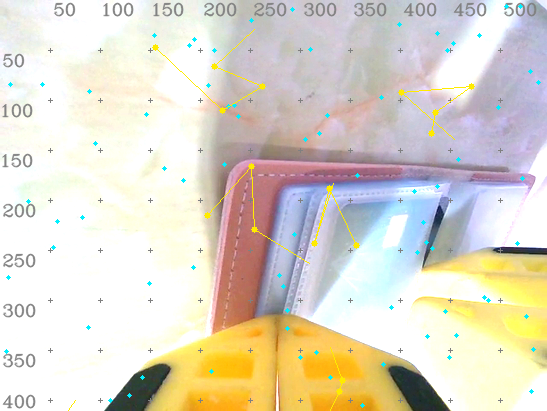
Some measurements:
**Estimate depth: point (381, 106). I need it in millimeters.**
Approximately 94 mm.

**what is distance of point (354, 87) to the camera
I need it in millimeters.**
I'd estimate 86 mm.

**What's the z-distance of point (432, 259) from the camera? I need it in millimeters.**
I'd say 126 mm.

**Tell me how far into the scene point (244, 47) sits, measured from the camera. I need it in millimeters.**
Around 66 mm.

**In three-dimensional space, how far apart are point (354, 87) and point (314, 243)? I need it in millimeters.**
Around 41 mm.

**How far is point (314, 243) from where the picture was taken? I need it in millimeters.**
That's 89 mm.

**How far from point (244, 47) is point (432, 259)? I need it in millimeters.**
It's about 102 mm.

